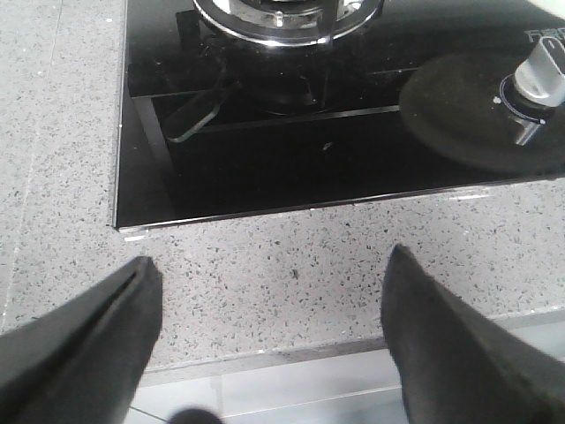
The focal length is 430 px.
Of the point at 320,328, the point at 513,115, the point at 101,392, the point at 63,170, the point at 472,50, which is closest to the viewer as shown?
the point at 101,392

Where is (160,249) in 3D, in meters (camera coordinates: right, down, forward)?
(-0.077, 0.036, 0.271)

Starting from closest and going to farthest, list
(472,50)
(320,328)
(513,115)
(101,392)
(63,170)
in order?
(101,392) → (320,328) → (63,170) → (513,115) → (472,50)

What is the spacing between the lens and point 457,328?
0.08m

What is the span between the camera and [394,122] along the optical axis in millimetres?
323

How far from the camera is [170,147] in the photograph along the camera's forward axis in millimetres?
310

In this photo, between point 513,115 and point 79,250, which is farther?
point 513,115

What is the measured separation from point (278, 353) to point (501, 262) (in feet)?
0.49

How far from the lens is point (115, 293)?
0.09 meters

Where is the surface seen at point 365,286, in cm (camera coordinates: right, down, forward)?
(4.9, 5.6, 26.0)

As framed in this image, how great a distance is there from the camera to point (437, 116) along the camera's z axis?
0.33 m

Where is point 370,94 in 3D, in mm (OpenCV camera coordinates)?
(68, -76, 338)

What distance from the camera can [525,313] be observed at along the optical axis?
253mm

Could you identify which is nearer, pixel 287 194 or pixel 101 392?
pixel 101 392

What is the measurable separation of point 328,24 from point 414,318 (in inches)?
11.98

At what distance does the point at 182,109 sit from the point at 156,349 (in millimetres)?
174

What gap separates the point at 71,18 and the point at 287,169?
25.4cm

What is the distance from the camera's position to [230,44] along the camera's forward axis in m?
0.37

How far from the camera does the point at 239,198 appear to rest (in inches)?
11.32

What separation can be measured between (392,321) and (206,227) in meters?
0.18

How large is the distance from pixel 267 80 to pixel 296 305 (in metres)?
0.18

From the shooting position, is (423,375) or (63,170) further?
(63,170)

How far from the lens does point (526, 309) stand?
0.25 m
